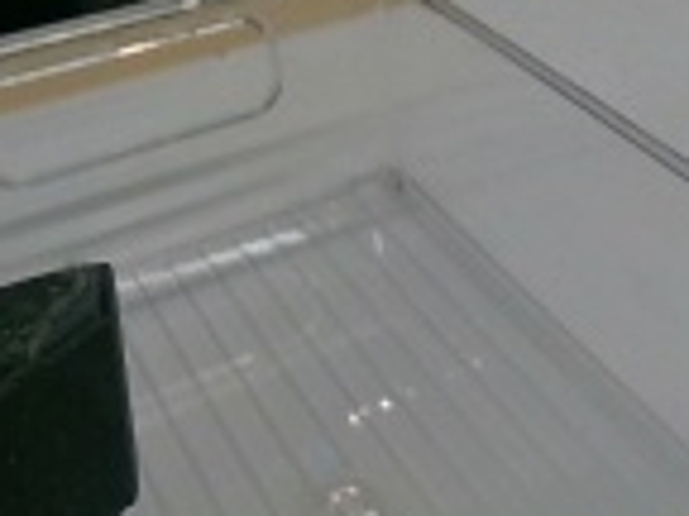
Question: For this image, is the camera closer to the point at (538, 327) or not, when compared with the point at (31, 145)? Write 1 for yes and 0 for no.
Answer: 1

Question: Estimate depth: the point at (576, 303). Roughly is fine.
Answer: roughly 0.29 meters

Question: What is the depth value of the point at (399, 432)? Roughly is fine.
Answer: roughly 0.27 meters

Question: From the camera, how far is the point at (543, 160)? Roughly is fine.
Answer: roughly 0.27 meters

